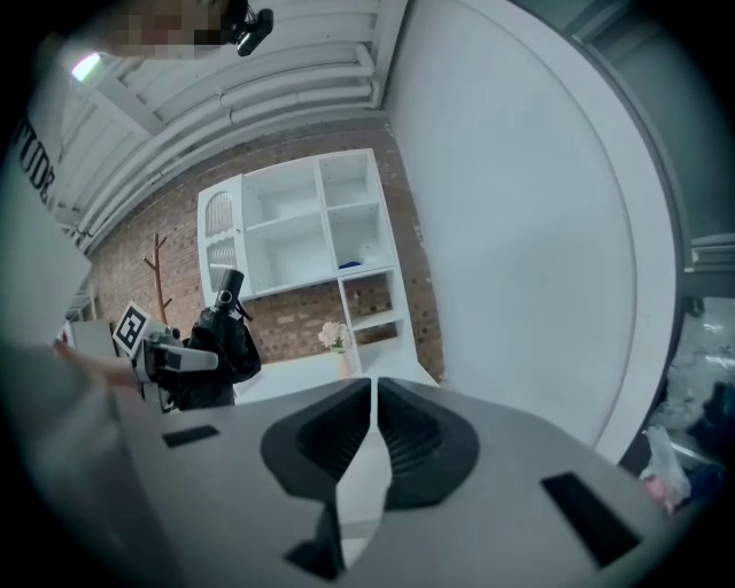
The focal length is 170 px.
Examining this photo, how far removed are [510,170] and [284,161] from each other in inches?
53.87

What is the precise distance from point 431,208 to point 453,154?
35.4 cm

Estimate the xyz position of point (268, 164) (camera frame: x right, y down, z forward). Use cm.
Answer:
(-77.5, -93.9, 99.1)

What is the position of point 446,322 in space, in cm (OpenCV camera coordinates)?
(48.3, 19.7, 110.4)

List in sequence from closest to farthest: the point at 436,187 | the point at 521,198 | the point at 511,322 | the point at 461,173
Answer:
the point at 521,198
the point at 511,322
the point at 461,173
the point at 436,187

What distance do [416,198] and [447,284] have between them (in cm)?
64.2

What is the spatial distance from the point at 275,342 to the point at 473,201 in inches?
53.61

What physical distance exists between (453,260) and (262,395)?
1253mm

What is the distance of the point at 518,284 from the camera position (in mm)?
518

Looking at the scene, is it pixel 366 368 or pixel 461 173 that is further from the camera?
pixel 366 368

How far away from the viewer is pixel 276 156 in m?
0.996

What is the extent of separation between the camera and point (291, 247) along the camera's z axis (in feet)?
3.153

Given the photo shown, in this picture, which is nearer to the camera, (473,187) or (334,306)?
(473,187)

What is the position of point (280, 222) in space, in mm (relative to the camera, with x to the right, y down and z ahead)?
(-451, -342, 753)

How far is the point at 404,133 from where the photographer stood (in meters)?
0.973

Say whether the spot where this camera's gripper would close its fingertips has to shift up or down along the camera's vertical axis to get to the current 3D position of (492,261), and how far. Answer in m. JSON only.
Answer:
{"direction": "up", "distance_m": 0.181}

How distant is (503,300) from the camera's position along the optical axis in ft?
1.980

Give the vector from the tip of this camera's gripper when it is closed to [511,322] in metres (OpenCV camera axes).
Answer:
(0.548, 0.063, 0.468)

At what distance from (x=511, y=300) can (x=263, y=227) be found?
1.141 m

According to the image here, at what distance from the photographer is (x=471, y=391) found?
0.897 meters

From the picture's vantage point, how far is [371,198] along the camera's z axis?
36.90 inches

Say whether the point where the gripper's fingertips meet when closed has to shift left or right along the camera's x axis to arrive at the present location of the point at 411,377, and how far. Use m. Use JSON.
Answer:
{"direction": "right", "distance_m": 0.178}

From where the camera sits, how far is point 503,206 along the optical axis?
0.499m

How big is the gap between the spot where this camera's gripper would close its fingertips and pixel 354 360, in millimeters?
795

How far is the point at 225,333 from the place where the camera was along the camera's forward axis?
0.205 m

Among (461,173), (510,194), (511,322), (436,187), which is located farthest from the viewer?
(436,187)
